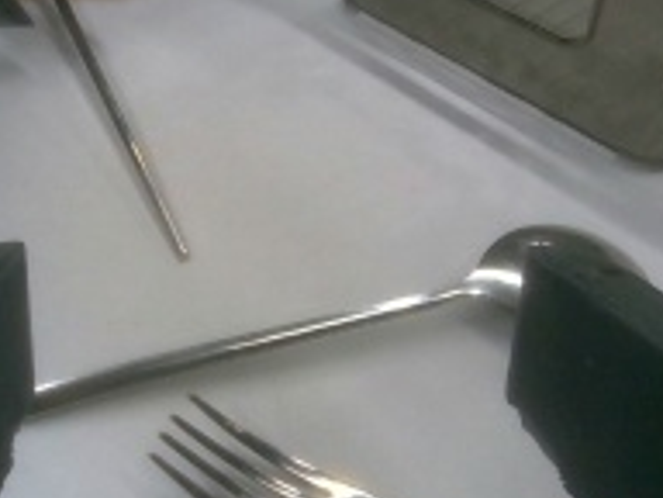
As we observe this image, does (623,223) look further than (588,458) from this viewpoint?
Yes

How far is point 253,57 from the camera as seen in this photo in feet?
0.997

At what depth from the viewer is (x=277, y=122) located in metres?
0.277

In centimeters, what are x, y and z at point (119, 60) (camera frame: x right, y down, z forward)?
(-8.9, -7.9, 30.4)

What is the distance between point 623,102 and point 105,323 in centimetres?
17.3

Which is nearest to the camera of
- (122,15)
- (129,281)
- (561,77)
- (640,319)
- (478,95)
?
(640,319)

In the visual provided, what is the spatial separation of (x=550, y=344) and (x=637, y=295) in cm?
1.2

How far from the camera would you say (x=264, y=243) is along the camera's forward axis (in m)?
0.239

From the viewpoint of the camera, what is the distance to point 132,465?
19.0cm

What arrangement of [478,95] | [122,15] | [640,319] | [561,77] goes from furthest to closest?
[122,15], [478,95], [561,77], [640,319]

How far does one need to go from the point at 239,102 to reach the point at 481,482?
16.4 centimetres

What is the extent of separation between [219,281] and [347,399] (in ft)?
0.179

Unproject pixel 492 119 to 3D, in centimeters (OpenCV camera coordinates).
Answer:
(5.5, -4.6, 27.6)

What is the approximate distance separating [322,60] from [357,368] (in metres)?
0.140

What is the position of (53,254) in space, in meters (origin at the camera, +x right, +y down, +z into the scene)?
(-0.091, 0.002, 0.236)

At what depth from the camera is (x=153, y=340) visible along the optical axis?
21.5 cm

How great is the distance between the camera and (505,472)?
0.192m

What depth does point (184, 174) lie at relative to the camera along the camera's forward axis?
260 mm

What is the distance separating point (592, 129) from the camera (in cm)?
26.3

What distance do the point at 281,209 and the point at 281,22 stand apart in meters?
0.109

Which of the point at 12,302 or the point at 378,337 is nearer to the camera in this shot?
the point at 12,302

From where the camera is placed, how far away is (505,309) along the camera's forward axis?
22.3 cm
